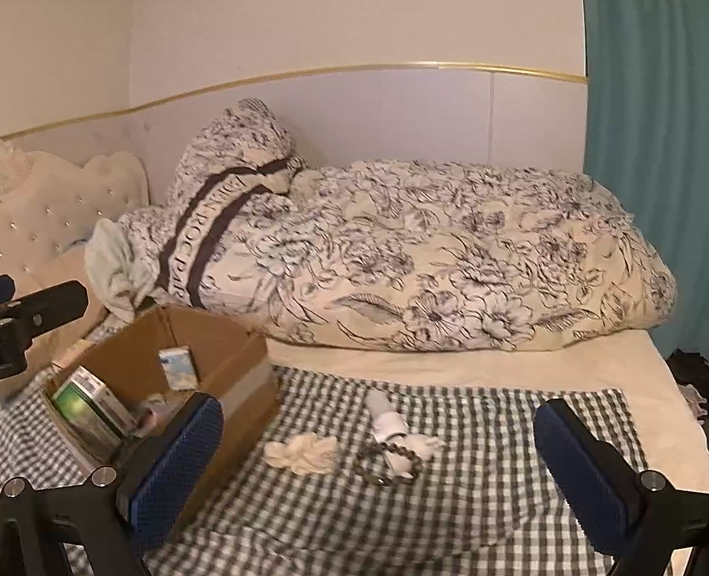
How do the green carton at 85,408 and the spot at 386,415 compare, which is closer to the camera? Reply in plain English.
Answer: Depth-wise, of the green carton at 85,408 and the spot at 386,415, the nearer is the green carton.
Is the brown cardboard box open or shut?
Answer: It is open.
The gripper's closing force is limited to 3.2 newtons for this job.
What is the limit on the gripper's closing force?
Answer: 3.2 newtons
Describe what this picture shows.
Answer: A gripper is held over a bed with a floral duvet bunched up at the back, and a cardboard box of items and a few small things, including a beaded bracelet, lie on a black and white checked cloth.
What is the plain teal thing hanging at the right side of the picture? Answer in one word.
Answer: Curtain
